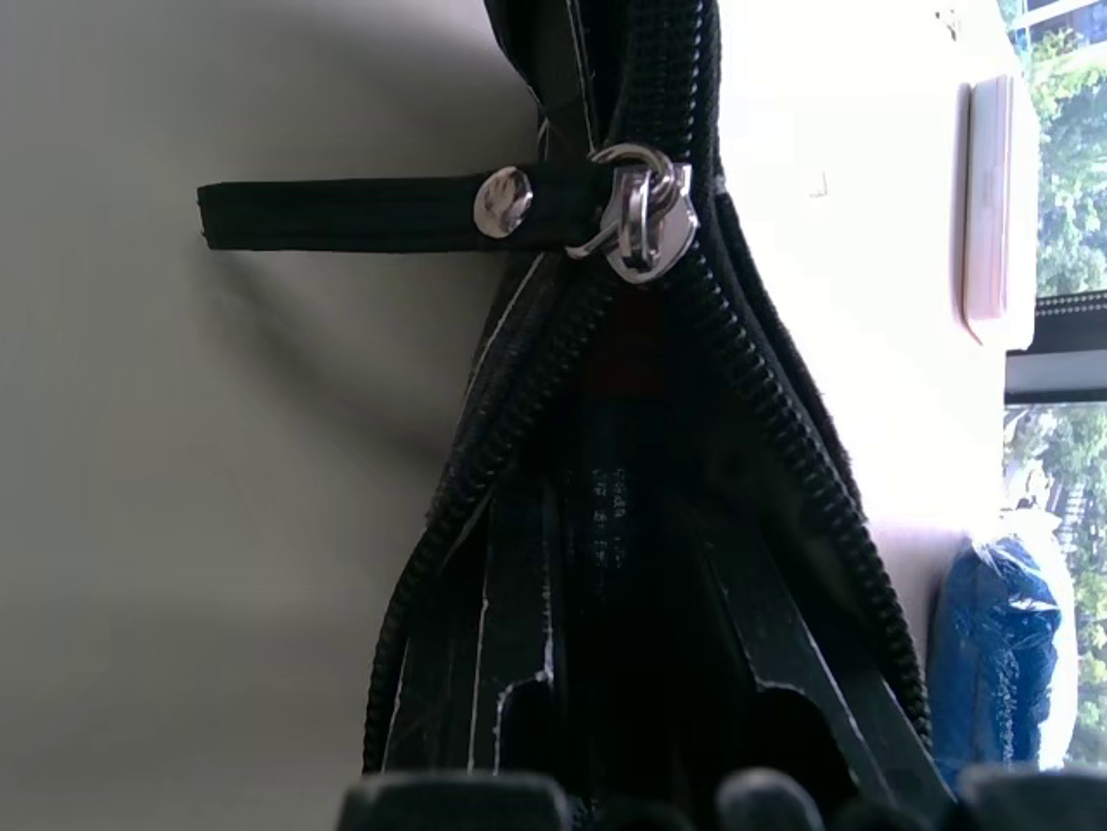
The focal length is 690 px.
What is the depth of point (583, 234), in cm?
6.9
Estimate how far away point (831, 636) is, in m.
0.07
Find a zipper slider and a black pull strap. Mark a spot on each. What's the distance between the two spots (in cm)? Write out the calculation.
Zipper slider: at (647, 224), depth ≈ 6.7 cm
Black pull strap: at (343, 215), depth ≈ 8.2 cm
Difference across the image ≈ 3.5 cm
Depth difference = 8.2 - 6.7 = 1.5 cm
Total distance = sqrt(difference across the image^2 + depth difference^2) = sqrt(3.5^2 + 1.5^2) = 3.8 cm
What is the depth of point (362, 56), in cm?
12.1
